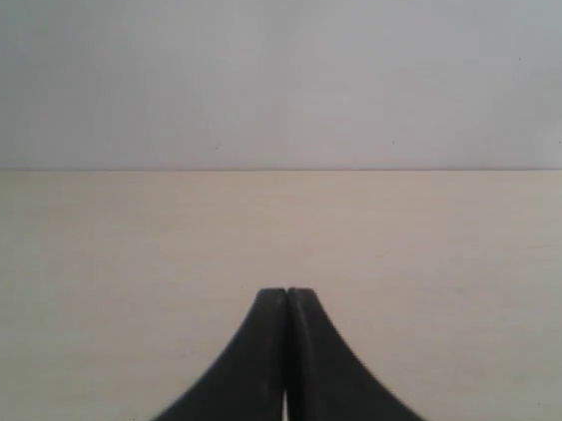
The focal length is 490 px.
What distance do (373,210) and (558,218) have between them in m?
0.223

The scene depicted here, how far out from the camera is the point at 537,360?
0.403 m

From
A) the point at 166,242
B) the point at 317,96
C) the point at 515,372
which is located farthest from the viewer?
the point at 317,96

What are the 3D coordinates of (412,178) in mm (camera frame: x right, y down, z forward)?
(187, -46, 694)

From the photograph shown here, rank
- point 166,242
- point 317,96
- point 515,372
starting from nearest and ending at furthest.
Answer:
point 515,372
point 166,242
point 317,96

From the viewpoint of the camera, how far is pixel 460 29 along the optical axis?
61.9cm

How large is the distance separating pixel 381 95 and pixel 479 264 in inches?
10.47

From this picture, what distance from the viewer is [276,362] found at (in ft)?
0.279

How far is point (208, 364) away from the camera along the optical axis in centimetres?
39.2

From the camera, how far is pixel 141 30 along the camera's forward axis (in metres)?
0.592

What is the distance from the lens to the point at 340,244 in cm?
54.1

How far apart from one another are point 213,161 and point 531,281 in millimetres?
424

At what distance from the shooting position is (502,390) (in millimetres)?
376

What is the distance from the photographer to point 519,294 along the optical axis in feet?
1.557

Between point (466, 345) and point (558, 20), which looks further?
point (558, 20)

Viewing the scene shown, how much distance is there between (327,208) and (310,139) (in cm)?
12.4

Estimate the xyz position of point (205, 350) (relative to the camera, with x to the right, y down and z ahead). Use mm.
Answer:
(-61, 113, 404)

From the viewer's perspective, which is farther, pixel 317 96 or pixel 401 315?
pixel 317 96

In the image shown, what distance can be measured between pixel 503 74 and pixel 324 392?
0.683 meters

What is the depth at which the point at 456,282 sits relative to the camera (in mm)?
488

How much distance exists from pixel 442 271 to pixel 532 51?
1.136 ft

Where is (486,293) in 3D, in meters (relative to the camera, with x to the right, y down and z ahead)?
(0.196, 0.079, 0.474)

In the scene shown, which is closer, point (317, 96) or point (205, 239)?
point (205, 239)
